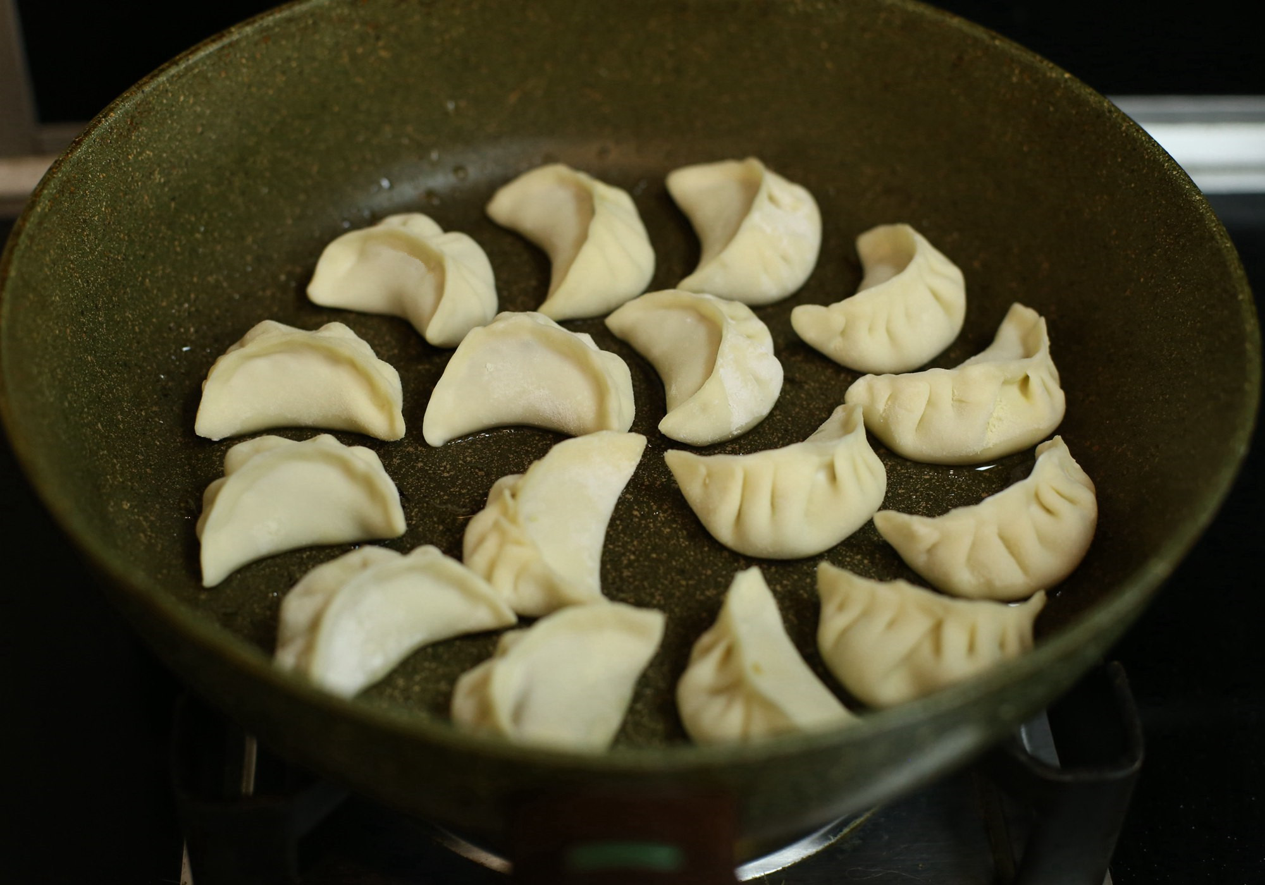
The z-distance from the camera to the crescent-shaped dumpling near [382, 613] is 53.0cm.
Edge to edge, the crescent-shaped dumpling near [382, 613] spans 3.7cm.
